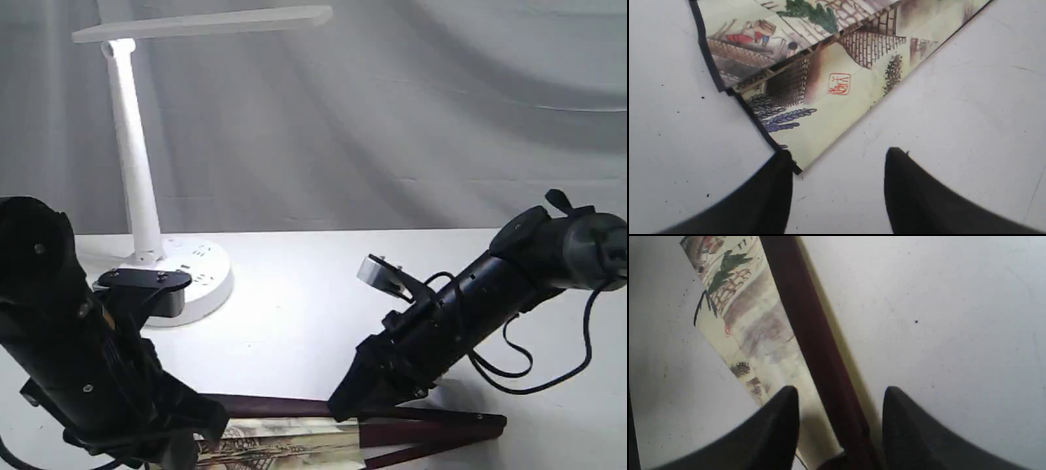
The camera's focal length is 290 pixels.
Ranking point (x=877, y=277) and point (x=994, y=388) by distance from the camera, which comes out farther?
A) point (x=994, y=388) B) point (x=877, y=277)
Answer: B
Ranking point (x=1019, y=423) and point (x=837, y=377) by distance from the camera, which comes out farther?
A) point (x=1019, y=423) B) point (x=837, y=377)
Answer: B
Ranking point (x=671, y=456) and point (x=877, y=350) by distance from the camera, which comes out farther?
A) point (x=671, y=456) B) point (x=877, y=350)
Answer: A
Tell me the distance from the viewpoint to point (x=858, y=338).
A) 14.0 cm B) 6.5 cm
Answer: A
Q: distance between point (x=877, y=350) and point (x=877, y=277)?
A) 0.7 cm B) 3.4 cm C) 1.6 cm
Answer: B
